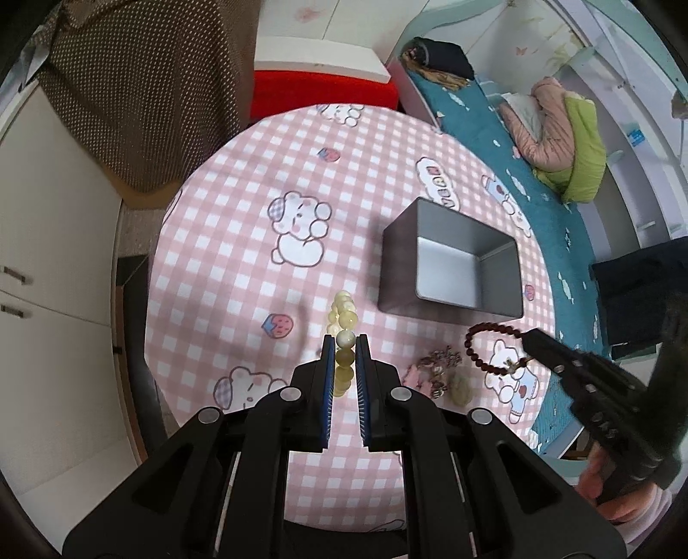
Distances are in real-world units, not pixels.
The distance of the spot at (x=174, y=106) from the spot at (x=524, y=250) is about 76.3 cm.
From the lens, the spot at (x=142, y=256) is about 77.9 cm away.
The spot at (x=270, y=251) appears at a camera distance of 23.6 cm.
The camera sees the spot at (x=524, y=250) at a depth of 36.1 cm.
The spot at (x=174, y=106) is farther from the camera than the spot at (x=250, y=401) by 21.9 cm.
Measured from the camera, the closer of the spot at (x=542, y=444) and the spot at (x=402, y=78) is the spot at (x=542, y=444).
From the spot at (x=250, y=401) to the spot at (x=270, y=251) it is 13.5 cm.
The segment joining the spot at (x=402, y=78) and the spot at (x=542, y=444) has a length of 166.5 cm.
